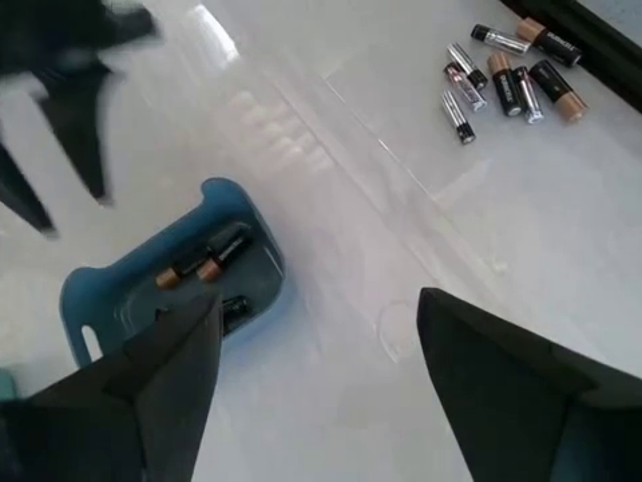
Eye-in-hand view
From the wrist camera view, how far is the batteries at (512,78) from the fingertips? The batteries at (512,78) is 29.0 centimeters away.
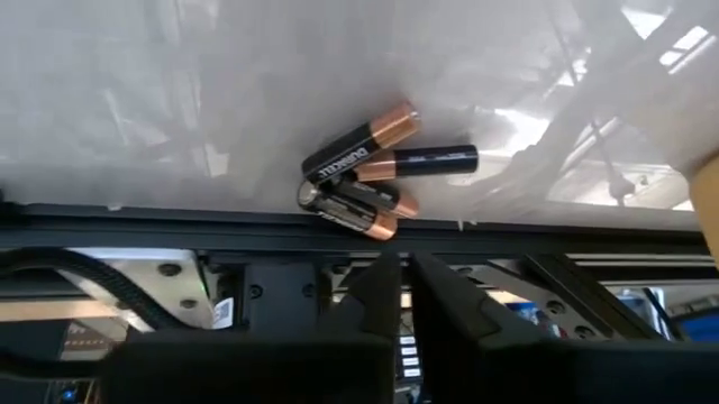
From the wrist camera view, how far is the black frame rail at (169,219) from the fingertips? The black frame rail at (169,219) is 10.4 centimeters away.
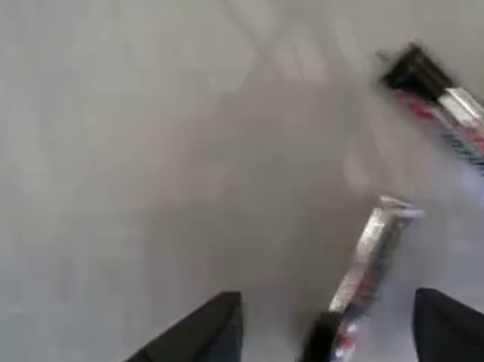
From the wrist camera view, how far is the small silver-and-black battery at (351,292) from the fingertips? The small silver-and-black battery at (351,292) is 0.8 centimeters away.
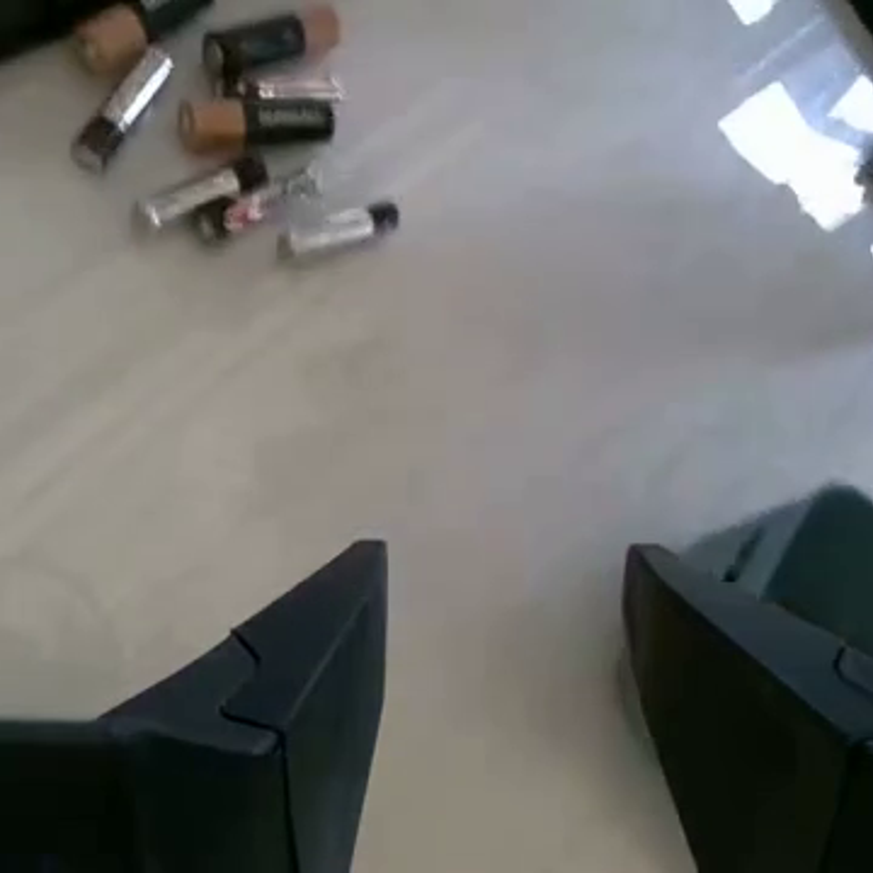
From the wrist camera view, how far is the grey-blue tray at (857,605) from the fingertips? The grey-blue tray at (857,605) is 23.9 centimeters away.
